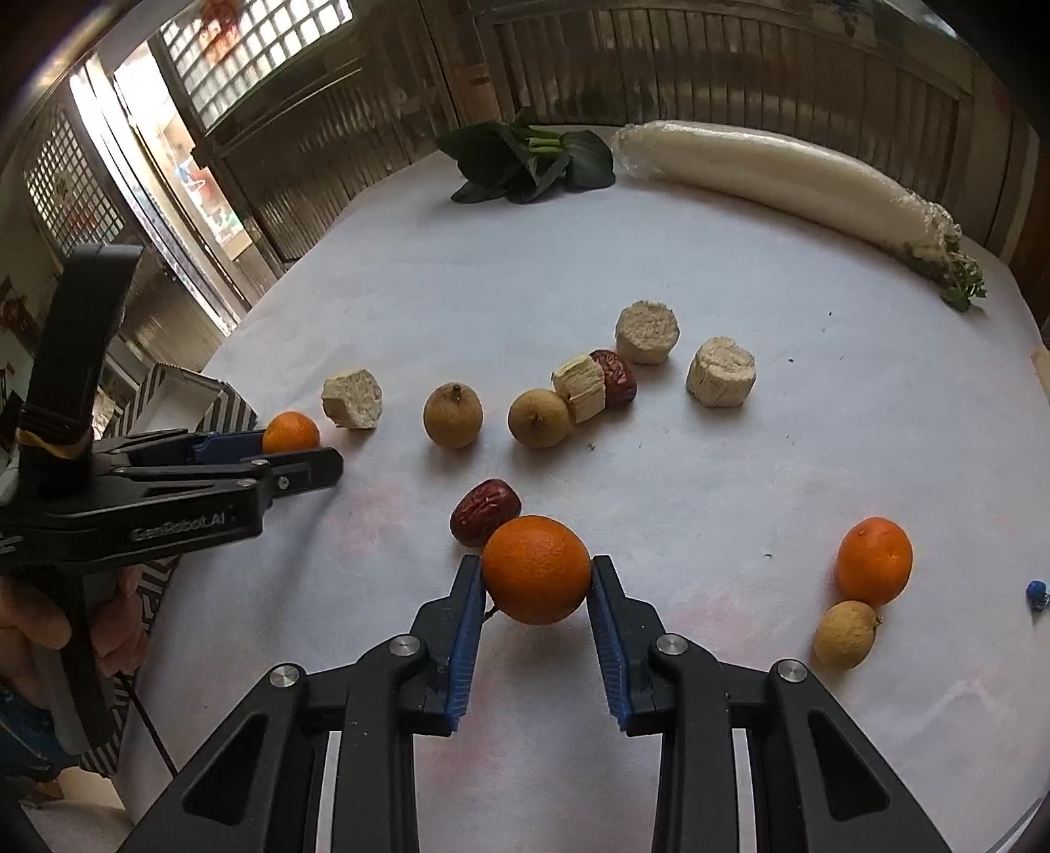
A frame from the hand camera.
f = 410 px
**Question:** How wide must the gripper open to fit around the small orange at [533, 561], in cm? Answer in a sentence.
**Answer:** The span of the small orange at [533, 561] from edge to edge is 3.0 cm.

**Question:** In the actual world, the small tan fruit at [537, 418] is how far from the small orange at [533, 561], in cm? Answer in a sentence.
**Answer:** The straight-line distance between the small tan fruit at [537, 418] and the small orange at [533, 561] is 6.6 cm.

**Question:** the small orange at [533, 561] or the small tan fruit at [537, 418] nearer to camera
Answer in a sentence.
**Answer:** Between the small orange at [533, 561] and the small tan fruit at [537, 418], the one closer to the camera is the small orange.

**Question:** Exceeds 4 cm in width: the small tan fruit at [537, 418]?
**Answer:** No.

